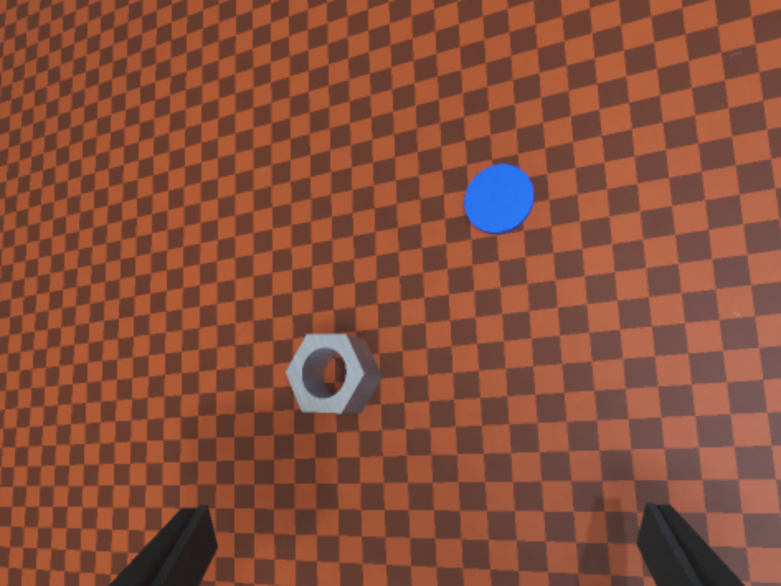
Reaching the nut at (x=314, y=372) means the fingers travel 4.0 centimetres to the left, 1.1 centimetres up and 6.2 centimetres forward.
With the gripper as reference, the coin at (x=499, y=198) sits to the right.
In the eye-in-hand camera, the up/down gap between the gripper's aim and the coin at (x=499, y=198) is 6.6 centimetres up.
The distance from the fingertips to the point at (x=243, y=167) is 16.1 centimetres.
The distance between the lens and the coin at (x=499, y=198) is 16.3 centimetres.
Relative to the gripper, the point at (x=608, y=477) is on the right.
The approach depth from the fingertips to the point at (x=608, y=477) is about 2.1 centimetres.
